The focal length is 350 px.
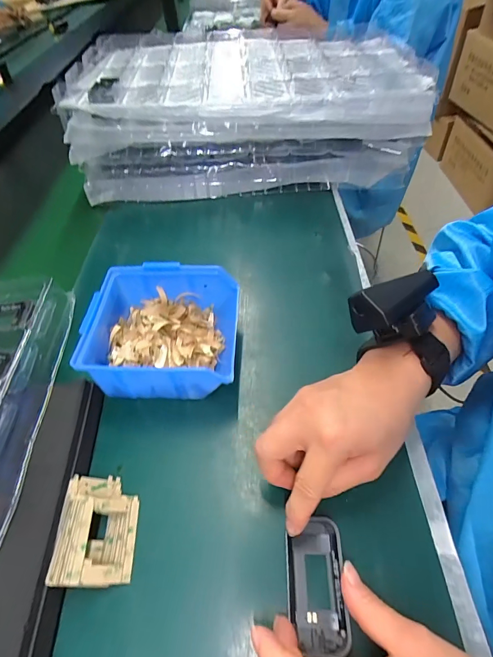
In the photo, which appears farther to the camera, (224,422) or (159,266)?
(159,266)

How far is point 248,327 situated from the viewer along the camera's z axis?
382 millimetres

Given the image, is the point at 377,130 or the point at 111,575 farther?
the point at 377,130

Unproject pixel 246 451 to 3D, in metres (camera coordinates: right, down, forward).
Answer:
(0.000, 0.108, 0.303)

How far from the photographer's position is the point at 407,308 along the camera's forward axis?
0.245 meters

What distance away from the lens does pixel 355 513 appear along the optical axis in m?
0.256

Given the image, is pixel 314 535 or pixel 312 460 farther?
pixel 314 535

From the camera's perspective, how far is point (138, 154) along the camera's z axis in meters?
0.493

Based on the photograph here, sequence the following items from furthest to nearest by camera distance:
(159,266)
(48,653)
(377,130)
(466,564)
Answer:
(377,130), (159,266), (466,564), (48,653)

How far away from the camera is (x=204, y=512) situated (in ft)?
0.911

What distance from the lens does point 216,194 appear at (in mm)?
558

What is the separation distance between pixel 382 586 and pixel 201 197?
524mm

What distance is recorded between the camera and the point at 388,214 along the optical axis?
4.056 feet

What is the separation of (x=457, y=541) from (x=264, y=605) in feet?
0.532

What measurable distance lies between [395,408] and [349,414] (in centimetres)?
3.9

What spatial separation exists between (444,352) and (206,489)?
21.6 centimetres

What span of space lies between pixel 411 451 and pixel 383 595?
0.108 m

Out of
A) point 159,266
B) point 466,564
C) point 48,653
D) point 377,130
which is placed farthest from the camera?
point 377,130

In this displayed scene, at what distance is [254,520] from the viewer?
0.273 metres

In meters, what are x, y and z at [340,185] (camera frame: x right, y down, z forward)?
(0.154, -0.234, 0.566)

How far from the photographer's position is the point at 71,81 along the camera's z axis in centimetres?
45.0

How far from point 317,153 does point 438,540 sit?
0.507m

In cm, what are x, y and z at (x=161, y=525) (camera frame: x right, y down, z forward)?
(-6.6, 15.4, 27.0)
